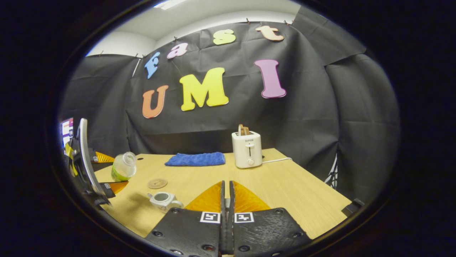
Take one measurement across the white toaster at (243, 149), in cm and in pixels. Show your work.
True span ≈ 12.5 cm
Opposite edges: (233, 150), (261, 148)
Apparent span = √((261 - 233)² + (150 - 148)²) = 28 px
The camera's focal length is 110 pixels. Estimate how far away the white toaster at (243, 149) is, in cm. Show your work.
Distance from the camera = focal length · true span / apparent span = 110 · 12.5 / 28 = 49.1 cm
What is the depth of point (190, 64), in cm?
72.1
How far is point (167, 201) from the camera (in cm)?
18.4
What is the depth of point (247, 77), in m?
0.643
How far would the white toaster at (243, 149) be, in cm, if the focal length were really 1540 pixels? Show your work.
Distance from the camera = focal length · true span / apparent span = 1540 · 12.5 / 28 = 687.5 cm
